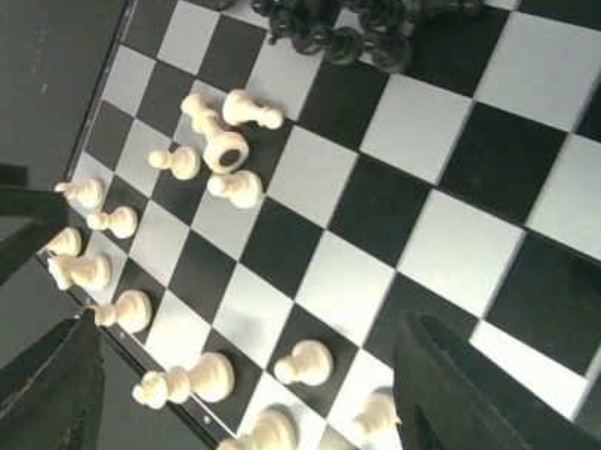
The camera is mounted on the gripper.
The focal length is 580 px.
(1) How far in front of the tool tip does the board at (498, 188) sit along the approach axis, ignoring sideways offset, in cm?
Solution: 9.1 cm.
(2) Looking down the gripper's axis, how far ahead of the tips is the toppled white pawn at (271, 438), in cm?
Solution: 7.3 cm.
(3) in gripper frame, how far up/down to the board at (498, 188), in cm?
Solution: Down 2.2 cm.
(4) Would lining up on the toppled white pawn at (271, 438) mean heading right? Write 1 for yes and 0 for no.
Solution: 1
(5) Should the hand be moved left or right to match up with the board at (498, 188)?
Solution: Right.
